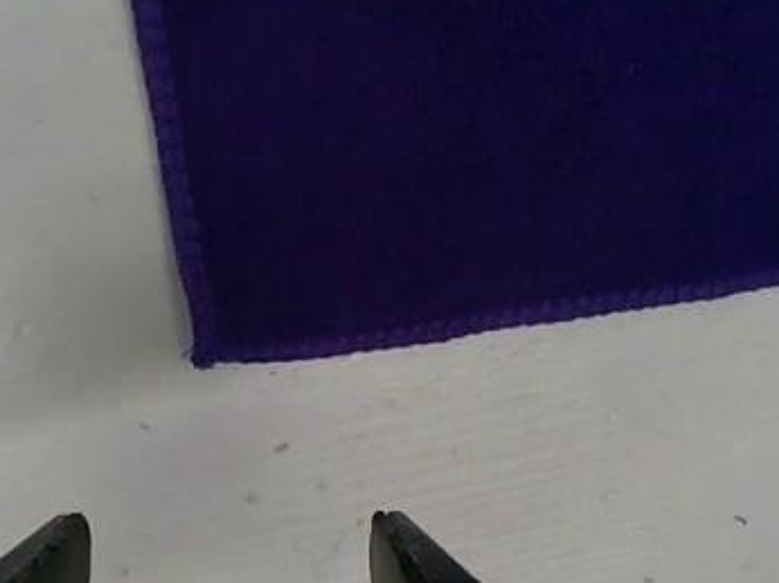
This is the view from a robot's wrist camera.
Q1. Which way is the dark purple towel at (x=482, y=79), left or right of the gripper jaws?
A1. right

